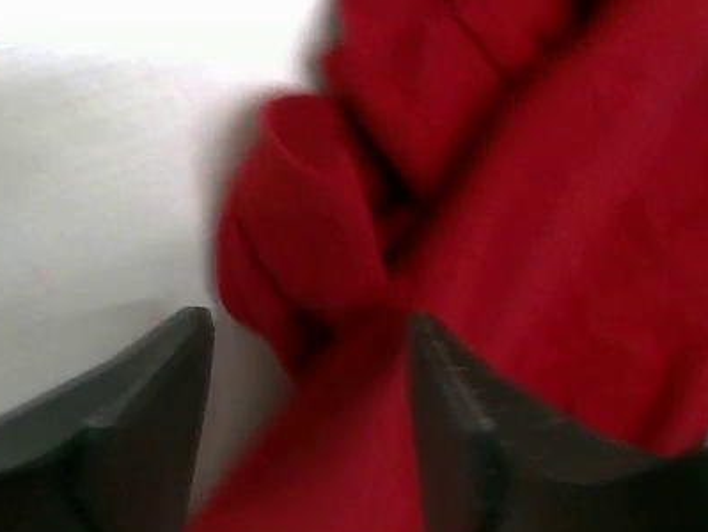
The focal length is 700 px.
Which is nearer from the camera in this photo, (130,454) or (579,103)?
(130,454)

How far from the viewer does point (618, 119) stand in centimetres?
17.8

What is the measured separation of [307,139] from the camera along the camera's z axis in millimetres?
155

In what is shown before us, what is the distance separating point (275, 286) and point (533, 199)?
68mm

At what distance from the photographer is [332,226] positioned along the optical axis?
0.505 feet

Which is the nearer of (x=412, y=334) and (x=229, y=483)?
(x=412, y=334)

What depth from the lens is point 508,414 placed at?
8.9cm

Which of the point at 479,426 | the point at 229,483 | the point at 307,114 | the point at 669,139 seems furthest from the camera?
the point at 669,139

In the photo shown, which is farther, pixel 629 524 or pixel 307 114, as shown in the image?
pixel 307 114

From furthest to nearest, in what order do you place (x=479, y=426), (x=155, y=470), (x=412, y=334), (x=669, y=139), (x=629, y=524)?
(x=669, y=139)
(x=412, y=334)
(x=155, y=470)
(x=479, y=426)
(x=629, y=524)

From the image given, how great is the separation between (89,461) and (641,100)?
158 millimetres

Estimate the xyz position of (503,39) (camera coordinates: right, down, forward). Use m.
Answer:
(0.038, -0.057, 0.176)

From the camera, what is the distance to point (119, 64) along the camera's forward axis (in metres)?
0.136

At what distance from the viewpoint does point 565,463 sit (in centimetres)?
6.9

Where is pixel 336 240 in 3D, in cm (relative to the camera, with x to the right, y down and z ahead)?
(-0.4, -0.6, 15.5)

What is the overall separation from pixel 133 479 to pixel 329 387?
8.1 cm

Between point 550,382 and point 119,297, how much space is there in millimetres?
157

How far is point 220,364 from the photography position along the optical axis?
0.179 meters

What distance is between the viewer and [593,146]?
178 millimetres

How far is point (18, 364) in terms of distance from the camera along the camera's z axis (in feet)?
0.483

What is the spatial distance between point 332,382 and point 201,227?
1.92 inches

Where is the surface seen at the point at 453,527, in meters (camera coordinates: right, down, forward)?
(0.013, 0.033, 0.090)

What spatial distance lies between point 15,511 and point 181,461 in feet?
0.206
